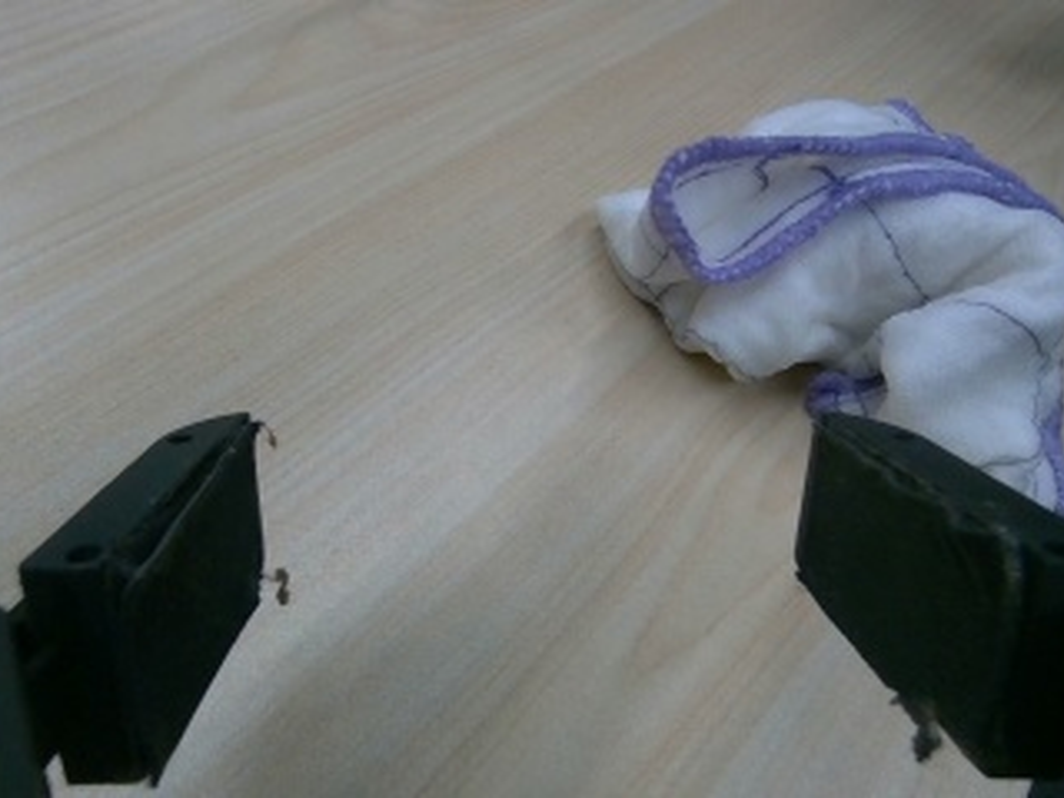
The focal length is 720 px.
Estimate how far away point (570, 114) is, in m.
0.227
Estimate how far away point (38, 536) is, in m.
0.129
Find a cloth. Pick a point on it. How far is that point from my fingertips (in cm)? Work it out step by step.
Where the fingertips would meet: pixel (537, 447), depth ≈ 11.4 cm
Cloth: pixel (829, 241), depth ≈ 15.5 cm
Forward = object depth - fingertip depth = 15.5 - 11.4 = 4.1 cm
Right of the fingertips ≈ 6.7 cm
Down from the fingertips ≈ -4.2 cm
Total distance = √(forward² + right² + down²) = √(4.1² + 6.7² + (-4.2)²) = 8.9 cm
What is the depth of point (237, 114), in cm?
20.3
